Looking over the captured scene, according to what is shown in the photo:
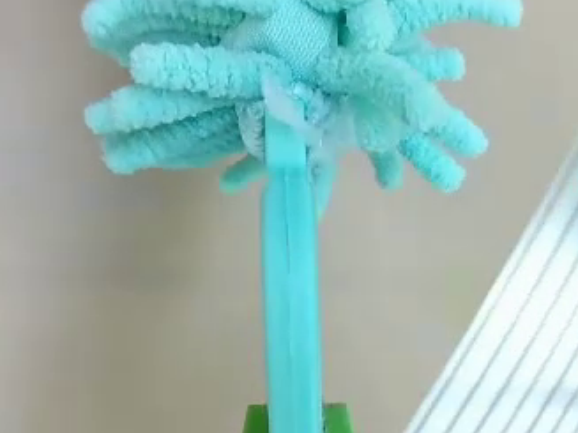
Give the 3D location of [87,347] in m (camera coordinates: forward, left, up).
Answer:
(0.325, 0.108, -0.068)

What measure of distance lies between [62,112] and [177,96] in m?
0.22

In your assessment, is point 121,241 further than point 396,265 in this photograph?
No

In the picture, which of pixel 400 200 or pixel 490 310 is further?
pixel 490 310

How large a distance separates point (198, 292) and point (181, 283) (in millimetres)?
11

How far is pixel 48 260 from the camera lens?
0.32m

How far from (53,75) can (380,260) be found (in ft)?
0.69

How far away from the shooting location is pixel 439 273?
15.01 inches

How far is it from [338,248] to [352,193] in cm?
3.2

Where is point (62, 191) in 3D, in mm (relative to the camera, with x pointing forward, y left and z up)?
(315, 116, 15)

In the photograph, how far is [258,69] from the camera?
0.11 meters

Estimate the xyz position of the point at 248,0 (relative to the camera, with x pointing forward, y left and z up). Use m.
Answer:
(0.109, 0.007, 0.038)

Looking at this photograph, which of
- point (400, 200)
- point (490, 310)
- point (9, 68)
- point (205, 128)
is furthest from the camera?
point (490, 310)

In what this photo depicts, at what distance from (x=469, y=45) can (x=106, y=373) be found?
28.7 centimetres

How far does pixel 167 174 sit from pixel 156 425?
0.14 metres

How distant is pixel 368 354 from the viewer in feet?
1.22

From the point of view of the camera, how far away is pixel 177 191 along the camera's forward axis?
332 mm

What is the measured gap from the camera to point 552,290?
1.936 feet

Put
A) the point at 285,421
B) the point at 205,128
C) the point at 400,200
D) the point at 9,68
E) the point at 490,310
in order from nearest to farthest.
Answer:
the point at 285,421, the point at 205,128, the point at 9,68, the point at 400,200, the point at 490,310

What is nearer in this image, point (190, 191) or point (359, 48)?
point (359, 48)

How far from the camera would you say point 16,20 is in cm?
30.1

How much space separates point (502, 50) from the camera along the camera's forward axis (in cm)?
38.1

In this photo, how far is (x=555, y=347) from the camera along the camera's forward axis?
59.6cm
